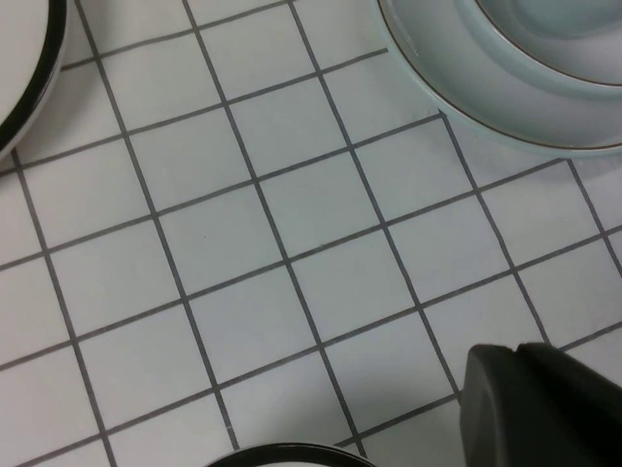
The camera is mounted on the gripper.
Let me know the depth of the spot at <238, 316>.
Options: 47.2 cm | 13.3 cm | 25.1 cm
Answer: 25.1 cm
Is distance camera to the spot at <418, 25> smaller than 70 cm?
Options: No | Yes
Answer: Yes
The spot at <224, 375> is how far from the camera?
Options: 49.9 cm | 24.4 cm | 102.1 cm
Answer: 24.4 cm
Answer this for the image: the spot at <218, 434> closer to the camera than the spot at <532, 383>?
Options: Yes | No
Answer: No
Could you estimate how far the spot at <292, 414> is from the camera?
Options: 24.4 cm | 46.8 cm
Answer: 24.4 cm
